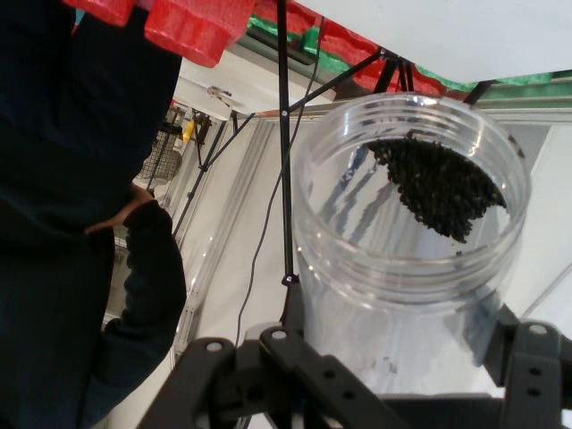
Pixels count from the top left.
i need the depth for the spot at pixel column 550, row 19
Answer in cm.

~50.4cm

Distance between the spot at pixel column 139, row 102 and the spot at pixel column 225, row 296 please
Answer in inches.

~68.3in

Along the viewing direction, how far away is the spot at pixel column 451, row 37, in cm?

~64.7cm

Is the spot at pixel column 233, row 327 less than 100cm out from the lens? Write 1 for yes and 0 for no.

0

